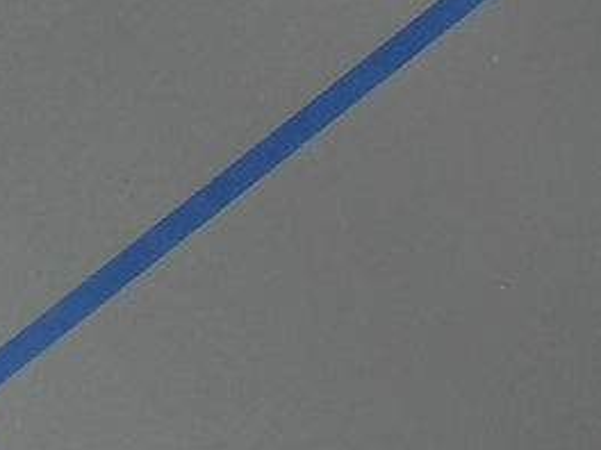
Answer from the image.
### Roughly how far is pixel <28, 303> from pixel <513, 176> in the actual scene?
I get 0.169 m.

### Depth estimate for pixel <383, 371>, please.
That's 0.356 m.

### camera to pixel <492, 214> distance pls
Depth: 0.354 m.

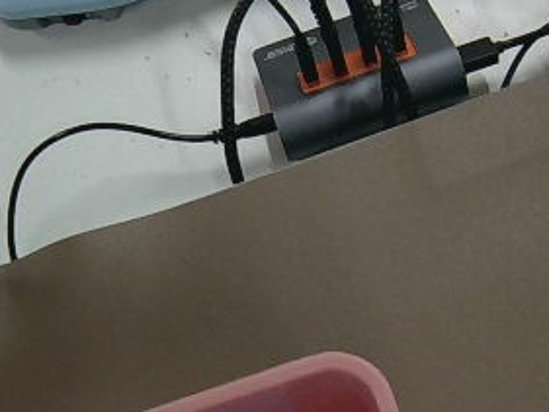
### Roughly how far is pixel <307, 108> from pixel <28, 395> in the actual scene?
I get 0.197 m.

### Depth estimate for pixel <0, 373>, please.
That's 0.337 m.

### camera to pixel <307, 108> distance pls
Depth: 0.447 m.

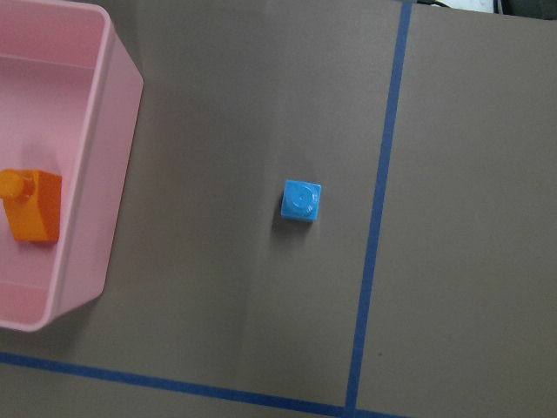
### Roughly how far is pixel <164, 211> from pixel <210, 151> in the actual scene?
I get 0.072 m.

### Depth estimate for pixel <503, 312>, please.
That's 0.372 m.

### camera to pixel <345, 402> distance pls
Depth: 0.367 m.

